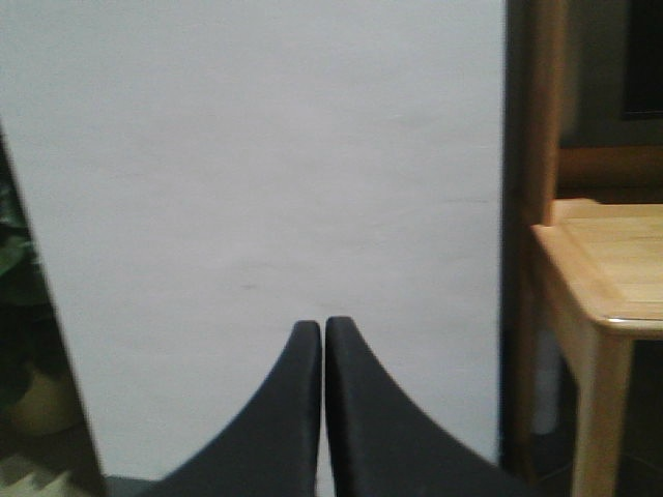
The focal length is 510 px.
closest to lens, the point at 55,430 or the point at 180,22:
point at 180,22
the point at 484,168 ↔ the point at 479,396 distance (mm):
439
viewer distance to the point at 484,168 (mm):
825
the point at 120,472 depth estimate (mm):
1229
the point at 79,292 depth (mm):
1056
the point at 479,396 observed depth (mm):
973
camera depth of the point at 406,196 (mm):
863
